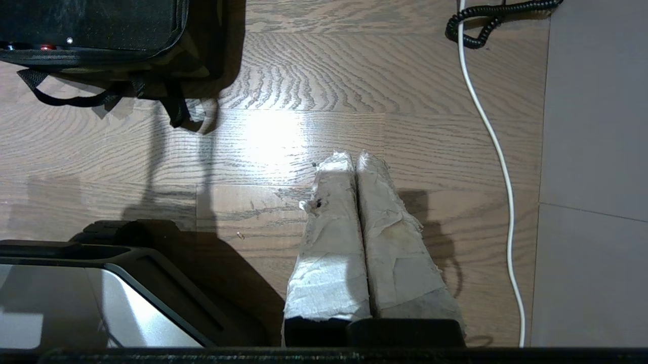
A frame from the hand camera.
In this image, is point (584, 233) over 700 mm away from the camera?
no
what is distance of point (30, 123) to the camera
566 mm.
depth of point (219, 190)
Estimated at 569 mm.
